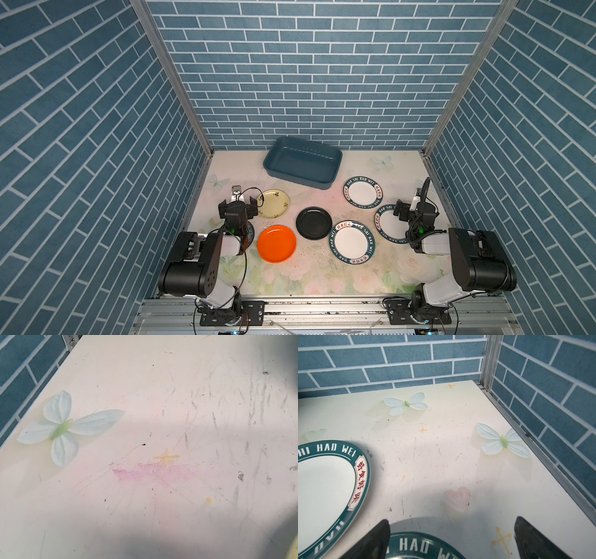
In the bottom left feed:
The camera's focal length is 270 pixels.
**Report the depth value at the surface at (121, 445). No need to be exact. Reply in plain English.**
About 258 millimeters from the camera.

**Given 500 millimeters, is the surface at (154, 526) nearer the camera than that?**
Yes.

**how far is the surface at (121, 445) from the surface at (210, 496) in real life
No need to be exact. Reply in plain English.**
Somewhere around 96 millimeters.

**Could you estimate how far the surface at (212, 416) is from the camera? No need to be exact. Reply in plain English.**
Its depth is about 258 millimeters.

